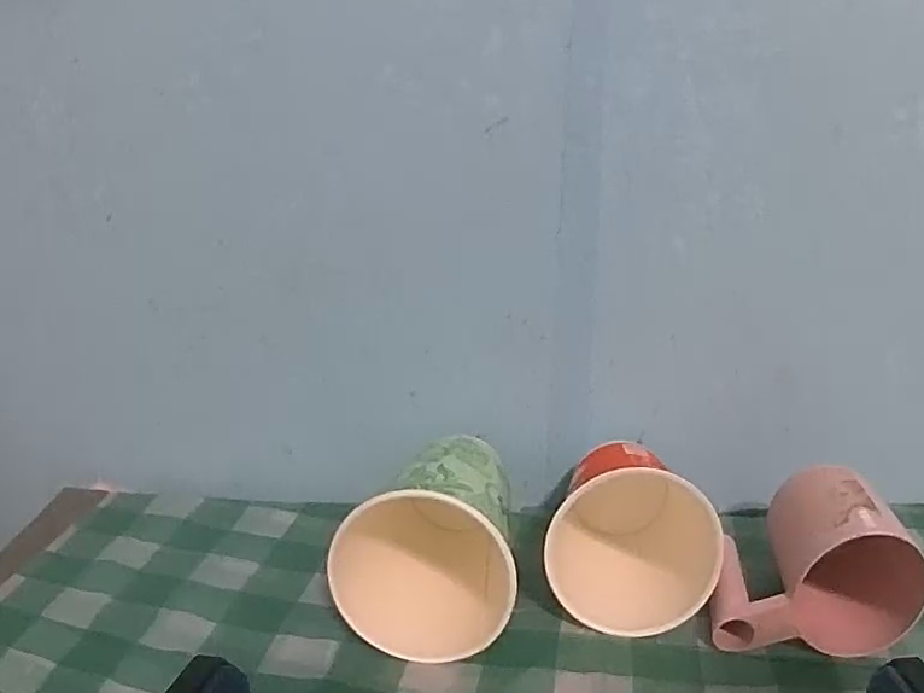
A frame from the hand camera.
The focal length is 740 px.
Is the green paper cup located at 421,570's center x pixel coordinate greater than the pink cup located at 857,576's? no
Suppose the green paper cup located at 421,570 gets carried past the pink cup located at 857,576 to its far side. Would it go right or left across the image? right
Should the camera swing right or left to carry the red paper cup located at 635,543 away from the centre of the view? left
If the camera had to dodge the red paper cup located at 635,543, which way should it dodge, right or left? left
